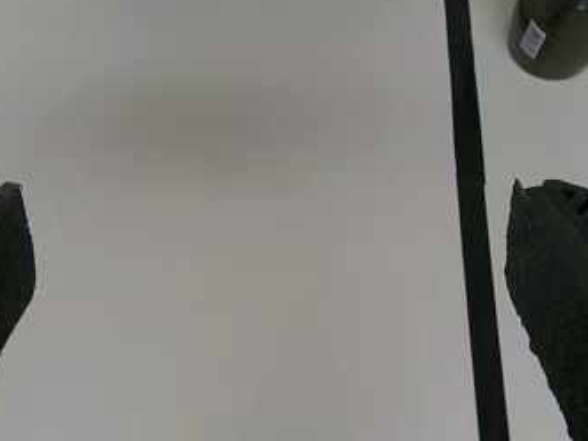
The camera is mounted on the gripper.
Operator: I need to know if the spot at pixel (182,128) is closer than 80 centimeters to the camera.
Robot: Yes.
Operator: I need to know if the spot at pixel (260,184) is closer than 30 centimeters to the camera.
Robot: No.
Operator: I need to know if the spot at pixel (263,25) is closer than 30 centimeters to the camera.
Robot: No.
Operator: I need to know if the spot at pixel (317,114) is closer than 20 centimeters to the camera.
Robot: No.
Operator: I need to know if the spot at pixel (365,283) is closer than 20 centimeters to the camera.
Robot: No.
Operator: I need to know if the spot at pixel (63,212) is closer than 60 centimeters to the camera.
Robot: Yes.
